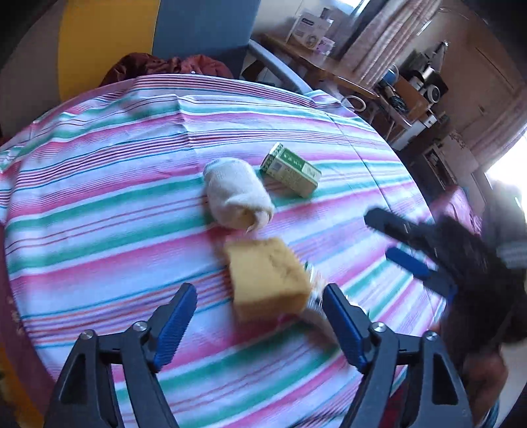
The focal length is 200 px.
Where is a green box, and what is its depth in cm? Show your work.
Pixel: (291, 171)
Edges: (266, 155), (315, 189)
Size in the image = √((315 - 266)² + (189 - 155)²) = 60 px
True size ≈ 7.2 cm
Depth = focal length · true size / size in the image = 200 · 7.2 / 60 = 24.0 cm
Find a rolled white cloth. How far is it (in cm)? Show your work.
Pixel: (235, 198)
Edges: (209, 209), (261, 181)
Size in the image = √((261 - 209)² + (209 - 181)²) = 59 px
True size ≈ 5.5 cm
Depth = focal length · true size / size in the image = 200 · 5.5 / 59 = 18.6 cm
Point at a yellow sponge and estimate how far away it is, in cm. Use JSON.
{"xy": [267, 280], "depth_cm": 14.6}
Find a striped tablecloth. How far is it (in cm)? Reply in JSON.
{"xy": [109, 204], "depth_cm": 16.3}
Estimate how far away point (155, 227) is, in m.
0.175
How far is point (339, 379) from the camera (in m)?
0.165
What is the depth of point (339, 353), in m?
0.179
